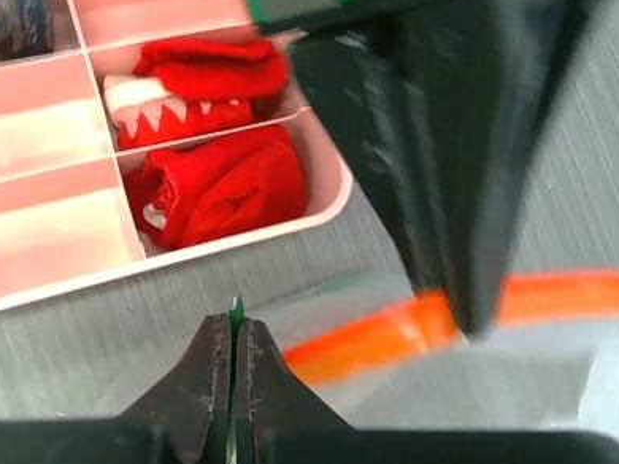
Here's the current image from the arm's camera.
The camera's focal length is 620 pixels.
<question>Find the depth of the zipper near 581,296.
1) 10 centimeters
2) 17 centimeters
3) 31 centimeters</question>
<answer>2)</answer>
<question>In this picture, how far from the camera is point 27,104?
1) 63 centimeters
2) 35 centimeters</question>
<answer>2)</answer>
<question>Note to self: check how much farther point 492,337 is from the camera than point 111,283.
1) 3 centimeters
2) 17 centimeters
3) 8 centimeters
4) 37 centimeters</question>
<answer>3)</answer>
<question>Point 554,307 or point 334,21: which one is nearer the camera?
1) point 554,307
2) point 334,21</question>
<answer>2)</answer>
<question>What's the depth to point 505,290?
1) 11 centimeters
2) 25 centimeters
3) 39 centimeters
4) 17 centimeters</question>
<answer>4)</answer>
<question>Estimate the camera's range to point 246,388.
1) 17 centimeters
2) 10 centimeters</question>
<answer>2)</answer>
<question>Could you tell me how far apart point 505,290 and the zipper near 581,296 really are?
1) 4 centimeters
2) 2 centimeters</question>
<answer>2)</answer>
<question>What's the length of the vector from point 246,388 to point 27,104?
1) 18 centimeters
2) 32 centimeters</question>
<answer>2)</answer>
